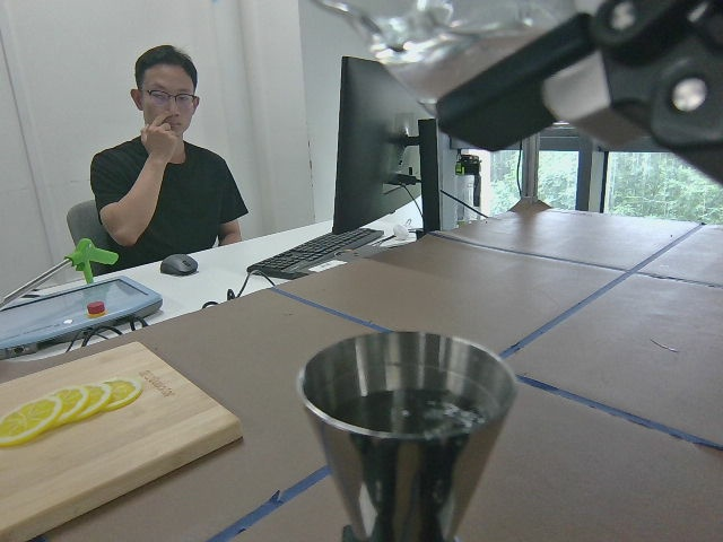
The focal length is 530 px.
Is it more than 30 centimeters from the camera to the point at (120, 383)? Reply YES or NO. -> YES
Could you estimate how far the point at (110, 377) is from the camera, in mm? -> About 527 millimeters.
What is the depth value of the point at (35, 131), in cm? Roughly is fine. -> It's roughly 220 centimeters from the lens.
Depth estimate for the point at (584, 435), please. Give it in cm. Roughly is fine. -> The camera is 43 centimeters from the point at (584, 435).
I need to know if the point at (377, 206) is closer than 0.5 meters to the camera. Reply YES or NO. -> NO
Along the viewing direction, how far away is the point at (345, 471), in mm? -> Depth: 121 millimeters.
